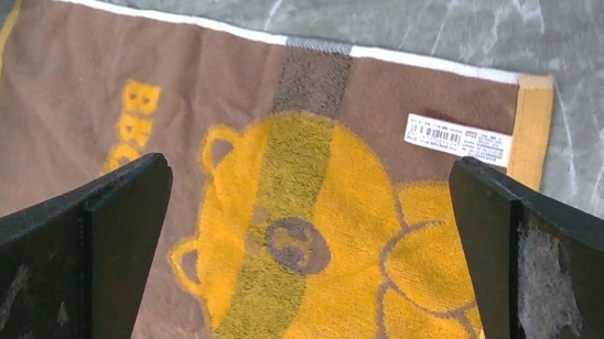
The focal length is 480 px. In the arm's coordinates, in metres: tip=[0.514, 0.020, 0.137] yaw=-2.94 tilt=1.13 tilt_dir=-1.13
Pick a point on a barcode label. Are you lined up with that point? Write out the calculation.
Barcode label: pixel (457, 140)
Going straight down, the gripper lands at: (424, 182)
Error right in the picture ≈ 0.020 m
Error up in the picture ≈ 0.021 m
Picture right, in the arm's axes = (cos(yaw), sin(yaw)) = (cos(-2.94), sin(-2.94)) = (-0.980, -0.200)
Picture up, in the arm's axes = (-sin(yaw), cos(yaw)) = (0.200, -0.980)
Move = error right * picture right + error up * picture up = 0.020 * (-0.980, -0.200) + 0.021 * (0.200, -0.980) = (-0.015, -0.025) m
New position = tip + move = (0.514, 0.020) + (-0.015, -0.025) = (0.499, -0.005) m
Length of the move = sqrt((-0.015)^2 + (-0.025)^2) = 0.029 m
Lined up (within 0.02 m)? 0.029 >= 0.02, so no
